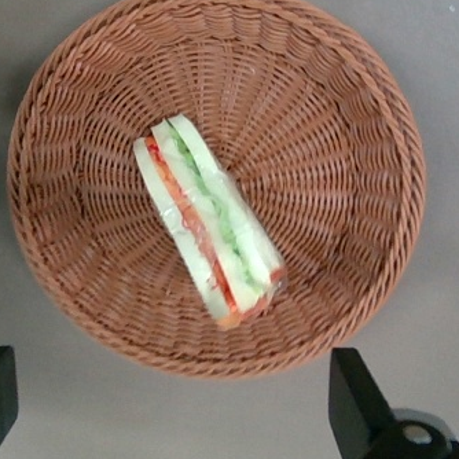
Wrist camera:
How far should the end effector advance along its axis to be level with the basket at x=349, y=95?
Something like 0.223 m.
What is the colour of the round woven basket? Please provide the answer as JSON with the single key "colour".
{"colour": "brown"}
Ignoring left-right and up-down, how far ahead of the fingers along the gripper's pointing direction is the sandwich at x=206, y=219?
0.179 m more.
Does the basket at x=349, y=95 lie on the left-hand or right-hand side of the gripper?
The answer is right.
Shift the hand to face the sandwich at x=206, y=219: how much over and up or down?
0.007 m right and 0.001 m up in the gripper's frame.
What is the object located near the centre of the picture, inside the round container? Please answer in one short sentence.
It is a sandwich in clear wrapping.
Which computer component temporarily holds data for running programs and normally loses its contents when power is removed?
Random-access memory (RAM)
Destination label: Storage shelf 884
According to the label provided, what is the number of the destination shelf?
Shelf 884
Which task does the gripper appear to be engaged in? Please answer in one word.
Pick-and-place
